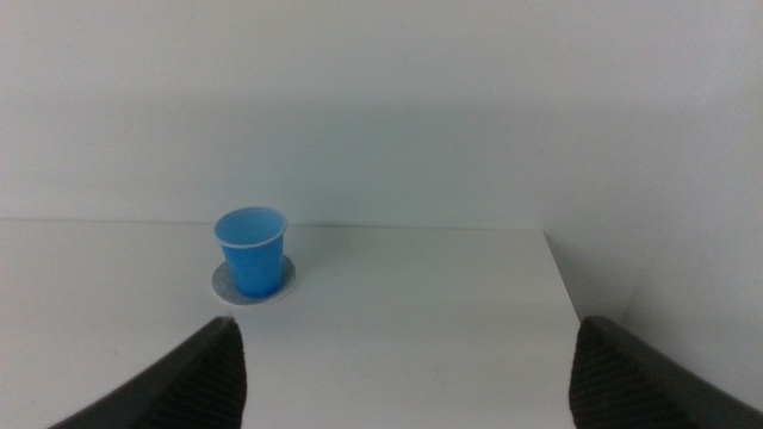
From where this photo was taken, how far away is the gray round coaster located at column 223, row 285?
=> ~59.7 cm
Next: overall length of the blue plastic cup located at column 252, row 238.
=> ~9.4 cm
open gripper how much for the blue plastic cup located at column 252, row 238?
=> ~5.8 cm
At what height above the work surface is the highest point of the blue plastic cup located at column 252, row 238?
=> ~8.5 cm
